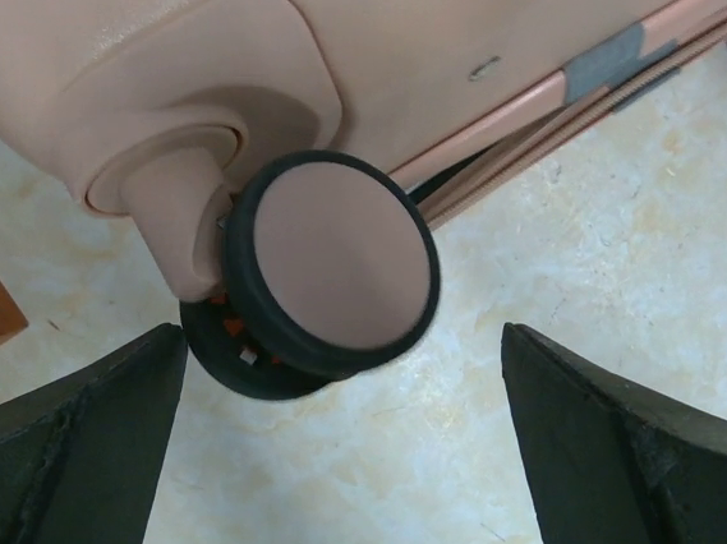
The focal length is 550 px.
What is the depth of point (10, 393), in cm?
32.8
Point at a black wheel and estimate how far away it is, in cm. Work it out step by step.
Location: (231, 356)
Edges: (180, 305), (294, 397)
Size in the image = √((294 - 180)² + (397 - 305)²) = 146 px
True size ≈ 3.6 cm
Distance = focal length · true size / size in the image = 550 · 3.6 / 146 = 13.6 cm
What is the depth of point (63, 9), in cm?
10.7
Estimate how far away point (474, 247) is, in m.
0.333
